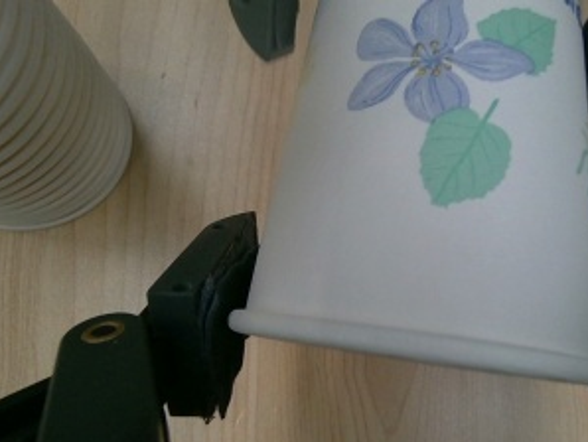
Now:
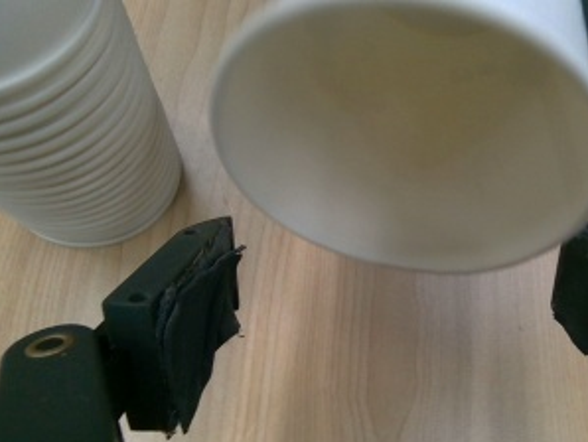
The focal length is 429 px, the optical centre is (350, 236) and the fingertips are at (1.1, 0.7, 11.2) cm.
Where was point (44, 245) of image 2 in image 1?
out of view
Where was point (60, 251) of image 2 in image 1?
[2, 237]
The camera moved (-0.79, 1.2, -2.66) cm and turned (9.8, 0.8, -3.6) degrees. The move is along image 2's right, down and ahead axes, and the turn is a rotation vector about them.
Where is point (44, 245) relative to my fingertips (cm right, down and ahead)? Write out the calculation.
In image 1: out of view, so can't triangulate
Depth by eye ≈ 17.7 cm
Right of the camera ≈ -12.8 cm
Down from the camera ≈ 0.4 cm
Offset = (right, down, depth) - fingertips = (-12.8, 0.4, 17.7) - (1.1, 0.7, 11.2) = (-13.9, -0.3, 6.5) cm
Would the fingertips close on that exact spot? no
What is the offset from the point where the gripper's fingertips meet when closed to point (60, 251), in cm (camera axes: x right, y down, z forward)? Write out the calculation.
In image 1: (2, 237)
Lens distortion: small
Corrected for the turn = (2, 237) rotated by (-9.8, -0.8, 3.6) degrees = (-14, 289)
Parallax in x = -14 - 60 = -74 px
Pixels from centre = -14 - 350 = -364 px
Depth = (focal length · move right - pixels from centre · move ahead) / parallax = (429 · (-0.79) - (-364) · (-2.66)) / (-74) = (-338.91 - 968.24) / (-74) = -1307.15 / (-74) = 17.7 cm
Right of the camera = (x - centre x) · depth / focal length = (60 - 350) · 17.7 / 429 = -12.0 cm
Down from the camera = (y - centre y) · depth / focal length = (251 - 236) · 17.7 / 429 = 0.6 cm
Offset = (right, down, depth) - fingertips = (-12.0, 0.6, 17.7) - (1.1, 0.7, 11.2) = (-13.1, -0.1, 6.5) cm
Would the fingertips close on that exact spot? no
